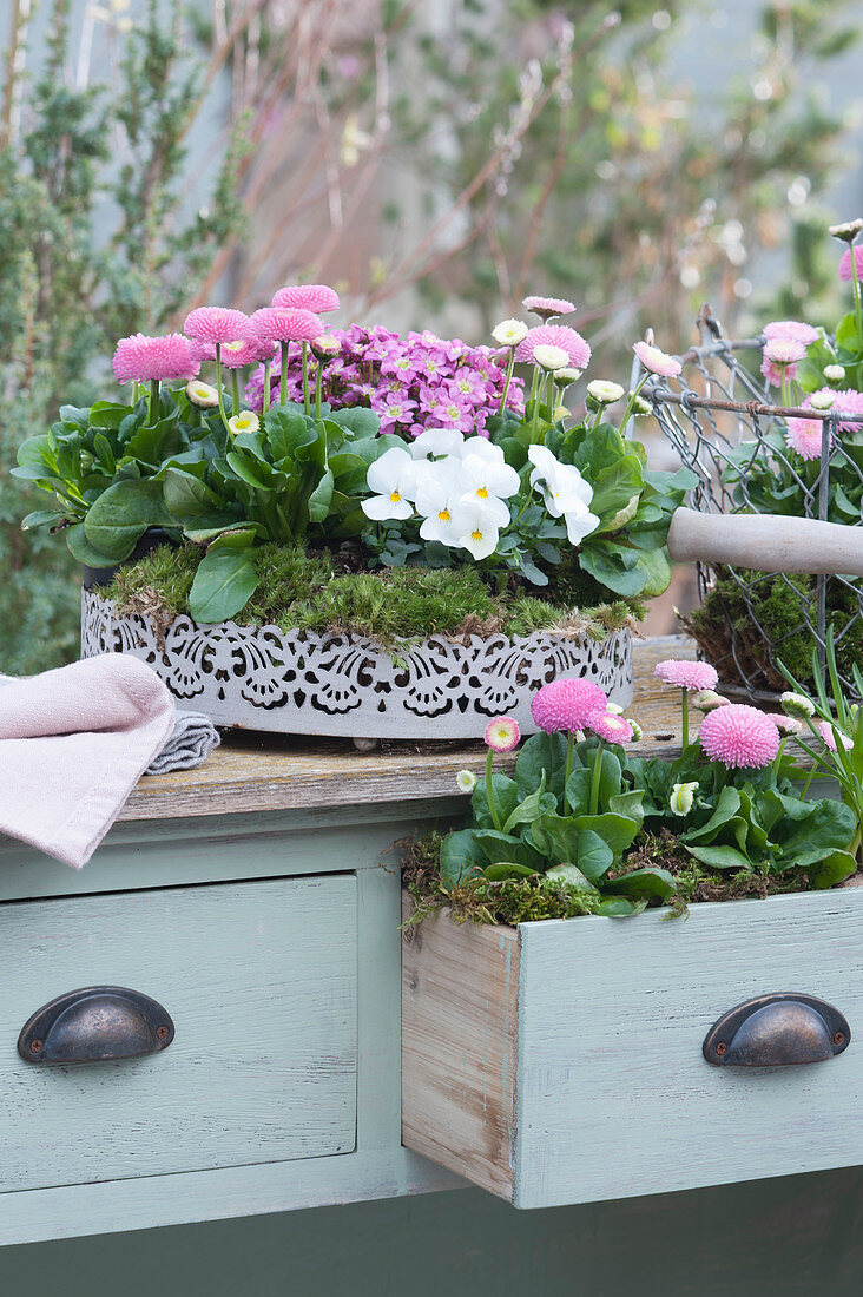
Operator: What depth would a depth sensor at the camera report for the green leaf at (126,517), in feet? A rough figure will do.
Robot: It's roughly 4 feet from the lens.
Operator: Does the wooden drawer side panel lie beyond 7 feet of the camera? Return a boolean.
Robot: false
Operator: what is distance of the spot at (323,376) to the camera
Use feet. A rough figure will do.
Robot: 4 feet.
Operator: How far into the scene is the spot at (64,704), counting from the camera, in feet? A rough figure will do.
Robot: Looks like 4 feet.
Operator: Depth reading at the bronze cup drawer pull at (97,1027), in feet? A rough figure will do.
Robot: About 4 feet from the camera.
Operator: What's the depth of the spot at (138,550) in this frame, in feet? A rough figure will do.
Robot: About 4 feet from the camera.
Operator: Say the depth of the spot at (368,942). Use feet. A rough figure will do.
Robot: I'd estimate 4 feet.
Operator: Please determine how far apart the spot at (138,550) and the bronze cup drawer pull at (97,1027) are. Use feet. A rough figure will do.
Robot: Around 1 foot.
